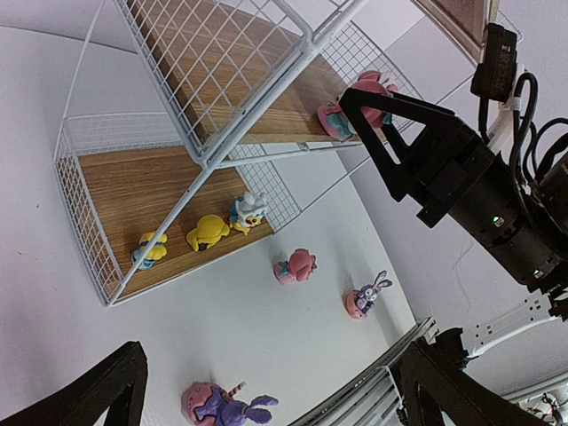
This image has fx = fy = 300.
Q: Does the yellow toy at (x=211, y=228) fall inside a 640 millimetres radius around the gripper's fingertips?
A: Yes
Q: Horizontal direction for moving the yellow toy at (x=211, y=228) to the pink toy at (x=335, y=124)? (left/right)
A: right
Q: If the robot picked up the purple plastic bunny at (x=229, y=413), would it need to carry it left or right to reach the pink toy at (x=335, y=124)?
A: right
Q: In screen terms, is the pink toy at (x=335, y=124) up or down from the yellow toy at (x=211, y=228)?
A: up
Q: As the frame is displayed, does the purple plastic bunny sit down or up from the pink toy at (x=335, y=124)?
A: down
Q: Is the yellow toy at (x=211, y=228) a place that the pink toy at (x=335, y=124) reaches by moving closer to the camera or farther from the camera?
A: farther
